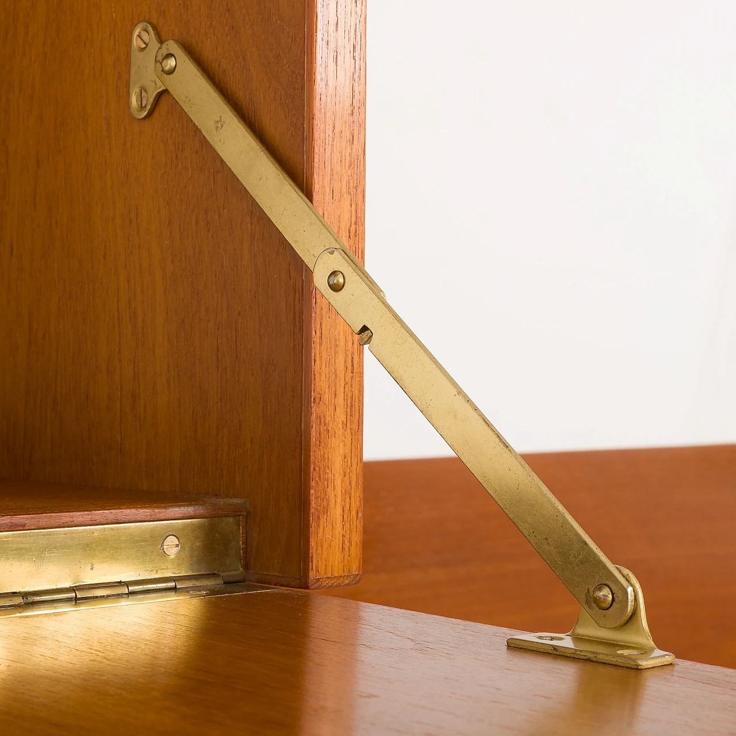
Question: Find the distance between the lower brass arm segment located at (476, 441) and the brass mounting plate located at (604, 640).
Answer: 7.2 centimeters

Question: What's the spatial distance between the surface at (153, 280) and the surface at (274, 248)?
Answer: 7.3 centimeters

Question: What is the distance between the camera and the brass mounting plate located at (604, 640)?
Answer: 45.4 centimeters

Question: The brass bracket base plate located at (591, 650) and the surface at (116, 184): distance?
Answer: 29.8 centimeters

